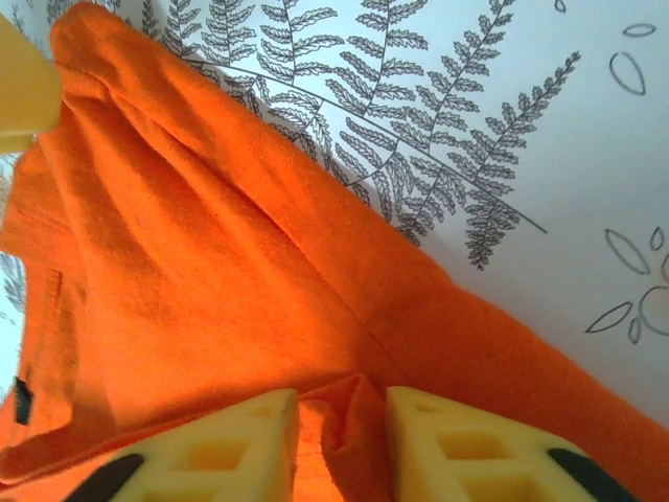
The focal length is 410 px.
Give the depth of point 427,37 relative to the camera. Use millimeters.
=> approximately 98 mm
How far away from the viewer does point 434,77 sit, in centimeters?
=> approximately 9.8 cm
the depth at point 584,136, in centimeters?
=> approximately 8.5 cm
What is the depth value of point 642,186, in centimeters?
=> approximately 8.1 cm
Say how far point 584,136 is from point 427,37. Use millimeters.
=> approximately 43 mm
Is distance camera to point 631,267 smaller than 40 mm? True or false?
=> false
